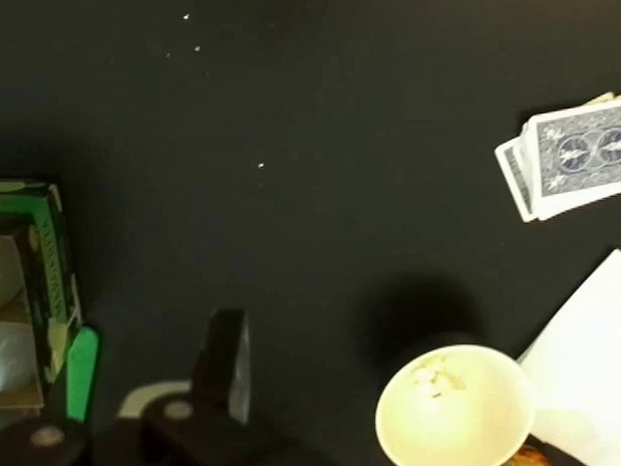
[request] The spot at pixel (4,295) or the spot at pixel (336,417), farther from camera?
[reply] The spot at pixel (336,417) is farther.
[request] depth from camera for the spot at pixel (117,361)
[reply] That's 557 mm.
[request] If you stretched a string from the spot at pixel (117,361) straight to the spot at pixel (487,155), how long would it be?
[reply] I get 312 mm.
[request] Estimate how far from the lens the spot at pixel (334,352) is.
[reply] Roughly 566 mm from the viewpoint.
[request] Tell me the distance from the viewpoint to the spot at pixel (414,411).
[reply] It's roughly 567 mm from the lens.
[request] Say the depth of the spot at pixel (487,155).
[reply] Maybe 518 mm.
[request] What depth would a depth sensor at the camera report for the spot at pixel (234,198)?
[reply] Depth: 516 mm.
